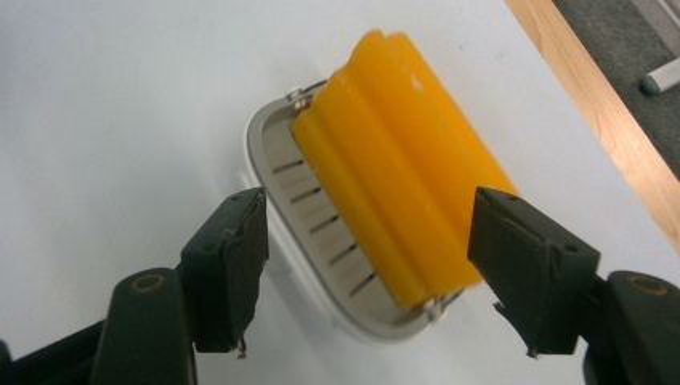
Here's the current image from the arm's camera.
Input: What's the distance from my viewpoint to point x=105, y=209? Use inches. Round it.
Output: 8 inches
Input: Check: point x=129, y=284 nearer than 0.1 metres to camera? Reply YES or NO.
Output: YES
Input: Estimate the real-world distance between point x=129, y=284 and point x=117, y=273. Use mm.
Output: 148 millimetres
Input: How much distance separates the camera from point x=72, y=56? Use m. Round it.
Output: 0.21 metres
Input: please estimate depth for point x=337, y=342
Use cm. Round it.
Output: 19 centimetres
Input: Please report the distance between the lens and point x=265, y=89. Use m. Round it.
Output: 0.22 metres
